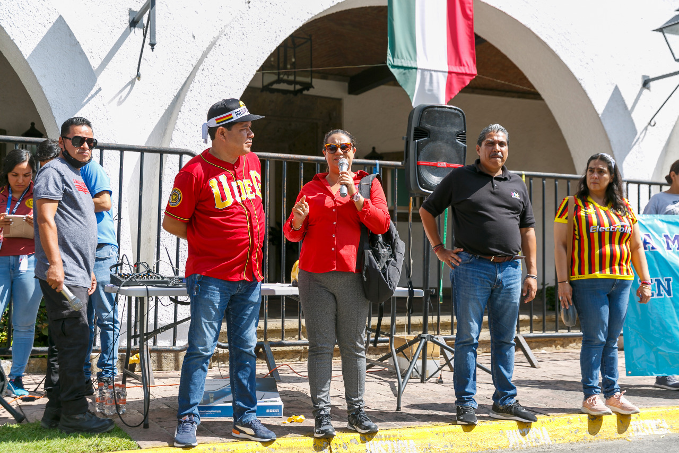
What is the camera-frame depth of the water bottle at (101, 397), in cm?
419.5
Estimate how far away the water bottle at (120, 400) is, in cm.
418.4
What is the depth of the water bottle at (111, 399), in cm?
413.7
